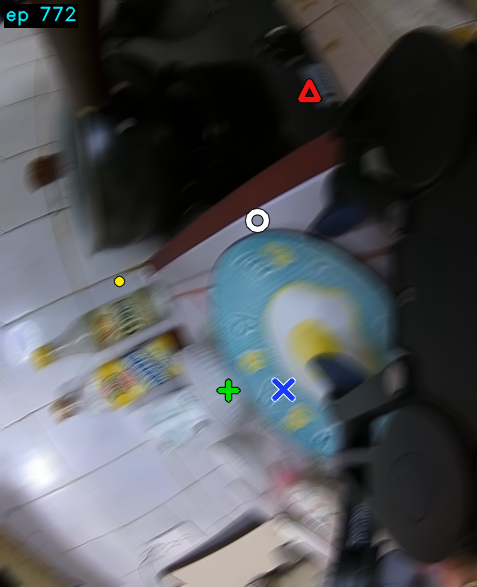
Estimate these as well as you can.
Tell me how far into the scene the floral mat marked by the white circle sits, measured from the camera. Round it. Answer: ~21 centimeters.
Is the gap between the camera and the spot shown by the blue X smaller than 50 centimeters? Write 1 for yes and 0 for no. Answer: 1
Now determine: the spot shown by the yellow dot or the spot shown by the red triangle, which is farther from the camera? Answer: The spot shown by the yellow dot.
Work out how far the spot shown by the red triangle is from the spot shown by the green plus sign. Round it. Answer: ~31 centimeters.
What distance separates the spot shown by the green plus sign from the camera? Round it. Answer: ~26 centimeters.
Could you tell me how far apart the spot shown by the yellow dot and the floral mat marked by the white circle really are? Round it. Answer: ~34 centimeters.
